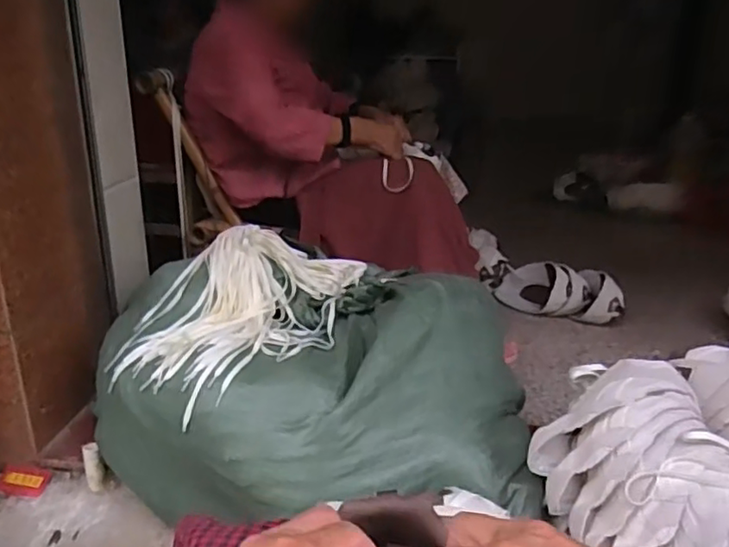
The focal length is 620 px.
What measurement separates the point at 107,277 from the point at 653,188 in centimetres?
216.2

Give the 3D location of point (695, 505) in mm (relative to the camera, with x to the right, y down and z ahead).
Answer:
(358, 251, 680)

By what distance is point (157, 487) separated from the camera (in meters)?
0.915

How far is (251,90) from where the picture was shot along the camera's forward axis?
121.5 cm

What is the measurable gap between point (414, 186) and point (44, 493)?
917mm

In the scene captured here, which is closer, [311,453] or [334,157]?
[311,453]

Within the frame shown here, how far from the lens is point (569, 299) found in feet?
5.229

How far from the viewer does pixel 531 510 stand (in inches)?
33.14

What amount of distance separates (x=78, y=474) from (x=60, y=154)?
571mm

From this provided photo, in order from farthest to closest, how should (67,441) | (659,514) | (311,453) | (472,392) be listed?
(67,441)
(472,392)
(311,453)
(659,514)

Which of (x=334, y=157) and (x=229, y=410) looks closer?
(x=229, y=410)

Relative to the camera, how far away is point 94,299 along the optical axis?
4.043ft

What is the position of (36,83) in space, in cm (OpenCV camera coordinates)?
(-56.5, -32.8, 104.4)

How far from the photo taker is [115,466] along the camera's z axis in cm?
97.1

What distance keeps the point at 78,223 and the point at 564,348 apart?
3.601 feet

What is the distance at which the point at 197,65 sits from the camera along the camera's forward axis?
1.378m

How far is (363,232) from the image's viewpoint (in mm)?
1358

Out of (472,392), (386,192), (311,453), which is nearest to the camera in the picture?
(311,453)

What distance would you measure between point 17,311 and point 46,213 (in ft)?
0.618

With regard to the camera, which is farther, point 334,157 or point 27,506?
point 334,157

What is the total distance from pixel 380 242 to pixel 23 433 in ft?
2.529

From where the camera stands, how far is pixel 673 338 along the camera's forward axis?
1481 millimetres

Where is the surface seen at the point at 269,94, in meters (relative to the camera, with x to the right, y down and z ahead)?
(-0.190, -0.359, 1.229)
